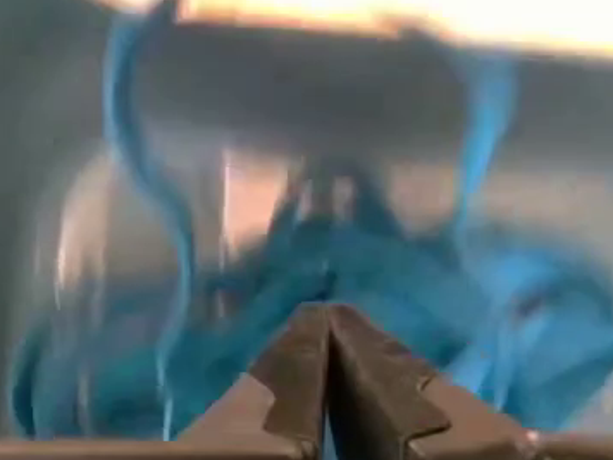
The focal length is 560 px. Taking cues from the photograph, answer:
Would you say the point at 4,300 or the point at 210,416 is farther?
the point at 4,300

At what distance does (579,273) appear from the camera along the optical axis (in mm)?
194

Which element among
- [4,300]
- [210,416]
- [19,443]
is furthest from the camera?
[4,300]

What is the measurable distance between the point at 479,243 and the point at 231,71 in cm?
10.2

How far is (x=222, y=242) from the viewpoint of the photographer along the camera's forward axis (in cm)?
18.3

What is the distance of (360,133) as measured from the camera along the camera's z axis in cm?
19.2

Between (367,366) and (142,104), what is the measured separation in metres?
0.141

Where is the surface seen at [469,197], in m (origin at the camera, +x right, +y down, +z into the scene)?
(0.055, -0.011, 0.193)

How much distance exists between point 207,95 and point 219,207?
3.8 centimetres

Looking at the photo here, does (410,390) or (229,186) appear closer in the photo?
(410,390)

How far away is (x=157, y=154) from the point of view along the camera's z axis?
7.31 inches

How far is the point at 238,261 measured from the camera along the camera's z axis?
182mm

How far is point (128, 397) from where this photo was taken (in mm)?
173

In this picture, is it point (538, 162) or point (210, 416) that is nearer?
point (210, 416)

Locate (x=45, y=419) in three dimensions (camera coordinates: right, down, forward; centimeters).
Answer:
(-8.4, 6.1, 17.4)

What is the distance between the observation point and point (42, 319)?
0.607 ft

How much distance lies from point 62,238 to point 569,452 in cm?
18.2

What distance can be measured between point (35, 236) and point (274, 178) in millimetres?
85

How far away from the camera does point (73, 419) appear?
17.3 cm

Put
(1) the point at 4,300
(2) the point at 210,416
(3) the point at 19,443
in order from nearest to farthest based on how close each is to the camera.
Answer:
(3) the point at 19,443
(2) the point at 210,416
(1) the point at 4,300

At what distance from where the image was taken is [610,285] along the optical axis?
0.196 meters

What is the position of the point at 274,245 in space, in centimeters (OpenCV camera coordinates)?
(-1.1, 0.5, 18.4)
